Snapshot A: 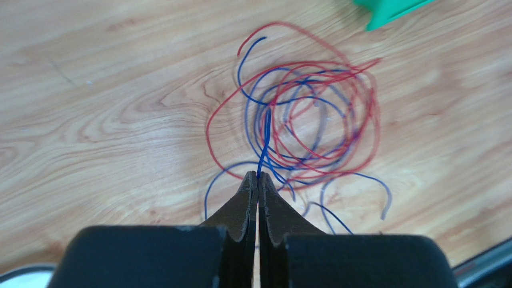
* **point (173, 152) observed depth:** 24.6 cm
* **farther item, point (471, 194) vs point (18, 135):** point (471, 194)
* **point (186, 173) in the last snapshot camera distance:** 25.4 cm
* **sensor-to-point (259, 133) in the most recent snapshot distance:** 26.0 cm
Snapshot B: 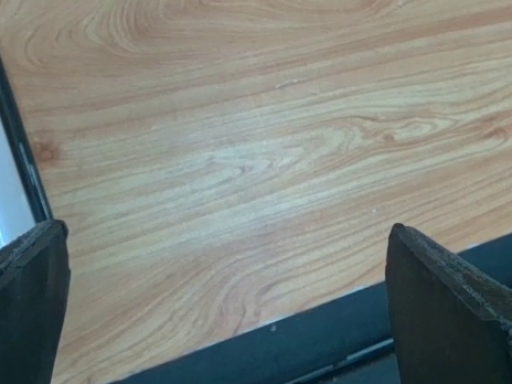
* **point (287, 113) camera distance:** 38.1 cm
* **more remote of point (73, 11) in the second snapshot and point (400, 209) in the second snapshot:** point (400, 209) in the second snapshot
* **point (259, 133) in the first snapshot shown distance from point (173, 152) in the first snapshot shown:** 8.6 cm
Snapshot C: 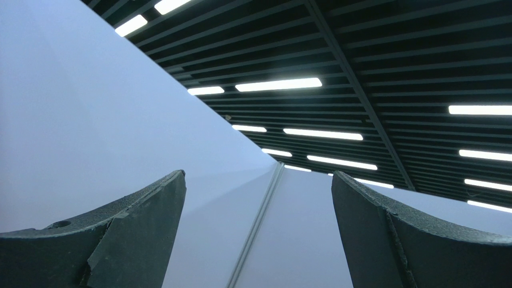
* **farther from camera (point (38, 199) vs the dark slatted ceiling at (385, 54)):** the dark slatted ceiling at (385, 54)
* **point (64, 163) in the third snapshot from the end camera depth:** 22.7 cm
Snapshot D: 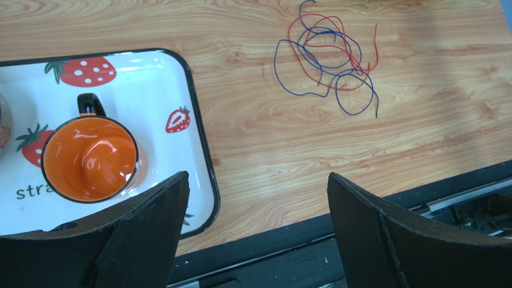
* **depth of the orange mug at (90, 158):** 32.6 cm
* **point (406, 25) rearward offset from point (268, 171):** 13.1 cm
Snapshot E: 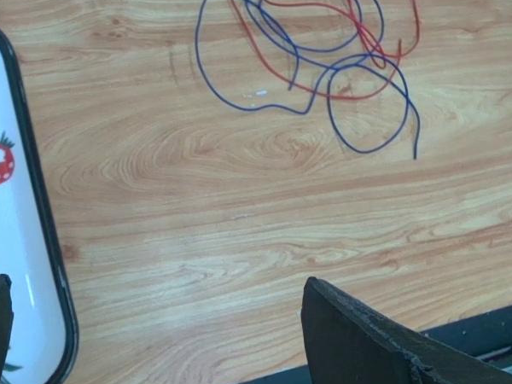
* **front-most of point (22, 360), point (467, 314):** point (22, 360)
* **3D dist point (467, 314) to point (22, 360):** 36.0 cm
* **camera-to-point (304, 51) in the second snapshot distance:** 38.4 cm
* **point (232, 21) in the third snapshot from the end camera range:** 215.1 cm
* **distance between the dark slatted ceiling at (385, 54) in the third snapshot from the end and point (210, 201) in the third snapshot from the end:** 160.8 cm
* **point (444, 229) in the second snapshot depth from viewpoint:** 41.3 cm
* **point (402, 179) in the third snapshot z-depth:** 365.3 cm
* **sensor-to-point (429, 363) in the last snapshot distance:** 9.2 cm
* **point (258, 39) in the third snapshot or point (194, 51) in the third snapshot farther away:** point (194, 51) in the third snapshot
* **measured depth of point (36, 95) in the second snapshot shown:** 33.8 cm
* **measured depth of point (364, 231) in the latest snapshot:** 46.5 cm
